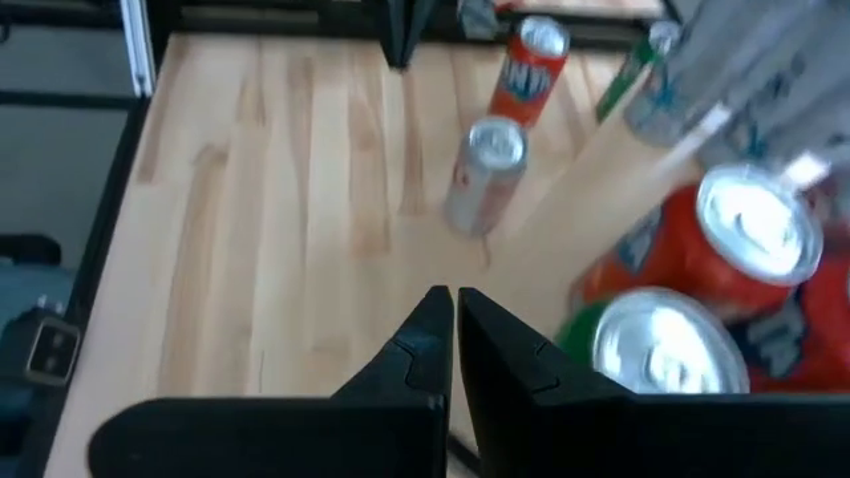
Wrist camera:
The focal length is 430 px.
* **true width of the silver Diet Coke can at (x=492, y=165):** 59 millimetres
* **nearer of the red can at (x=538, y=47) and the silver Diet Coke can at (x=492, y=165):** the silver Diet Coke can
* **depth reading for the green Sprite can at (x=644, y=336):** 149 millimetres
